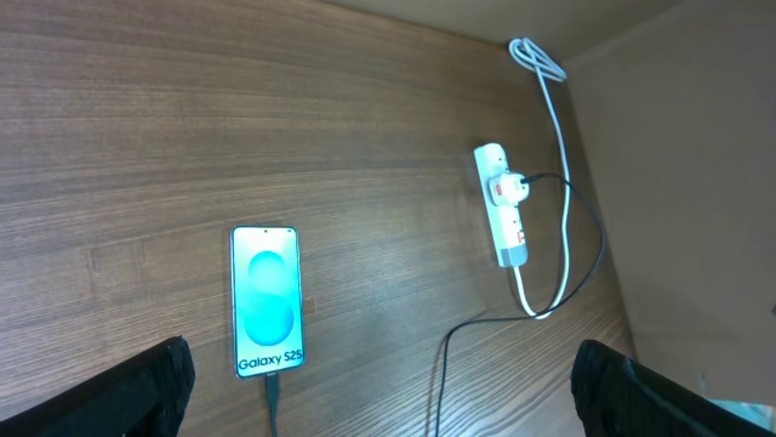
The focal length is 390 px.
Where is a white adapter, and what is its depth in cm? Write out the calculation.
Pixel: (505, 192)
Opposite edges: (494, 143), (522, 264)
Span in the image = √((522 − 494)² + (264 − 143)²) = 124 px
True span ≈ 20.2 cm
Distance = focal length × true span / span in the image = 390 × 20.2 / 124 = 63.5 cm
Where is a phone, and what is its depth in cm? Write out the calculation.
Pixel: (264, 244)
Opposite edges: (264, 226), (269, 372)
Span in the image = √((269 − 264)² + (372 − 226)²) = 146 px
True span ≈ 14.4 cm
Distance = focal length × true span / span in the image = 390 × 14.4 / 146 = 38.5 cm
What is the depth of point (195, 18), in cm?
40.9
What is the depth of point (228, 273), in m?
0.383
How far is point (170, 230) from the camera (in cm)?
35.9
